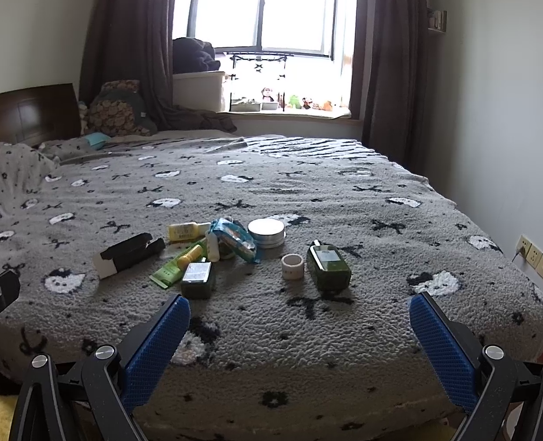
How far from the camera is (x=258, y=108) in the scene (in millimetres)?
1946

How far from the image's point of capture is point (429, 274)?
1.262 feet

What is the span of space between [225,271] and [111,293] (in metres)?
0.187

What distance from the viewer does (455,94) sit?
1.335 m

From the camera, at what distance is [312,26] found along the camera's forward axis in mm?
2117

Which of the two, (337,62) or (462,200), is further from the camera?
(337,62)

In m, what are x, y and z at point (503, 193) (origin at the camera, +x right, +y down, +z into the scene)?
(1.201, -0.147, 1.022)

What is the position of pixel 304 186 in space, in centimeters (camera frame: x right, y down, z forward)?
(9.2, -9.4, 75.0)

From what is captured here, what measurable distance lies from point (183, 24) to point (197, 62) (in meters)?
0.887

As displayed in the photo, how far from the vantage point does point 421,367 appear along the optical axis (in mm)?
254

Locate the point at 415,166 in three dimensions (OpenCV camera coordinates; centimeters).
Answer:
(107.3, -40.9, 180.2)

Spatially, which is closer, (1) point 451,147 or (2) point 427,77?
(1) point 451,147

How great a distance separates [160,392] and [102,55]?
224.8cm

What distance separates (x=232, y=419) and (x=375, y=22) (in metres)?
2.165

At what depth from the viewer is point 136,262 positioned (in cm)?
41.3

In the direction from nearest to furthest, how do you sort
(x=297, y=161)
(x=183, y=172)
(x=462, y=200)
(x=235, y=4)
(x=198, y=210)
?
1. (x=198, y=210)
2. (x=183, y=172)
3. (x=297, y=161)
4. (x=462, y=200)
5. (x=235, y=4)

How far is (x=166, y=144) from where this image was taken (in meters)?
1.333

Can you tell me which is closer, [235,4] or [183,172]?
[183,172]

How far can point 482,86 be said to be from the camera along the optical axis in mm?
1075

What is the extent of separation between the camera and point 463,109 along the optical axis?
1281mm

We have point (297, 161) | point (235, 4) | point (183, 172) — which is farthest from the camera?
point (235, 4)

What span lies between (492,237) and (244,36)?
259.7 cm

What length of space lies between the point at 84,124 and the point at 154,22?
87.4 cm
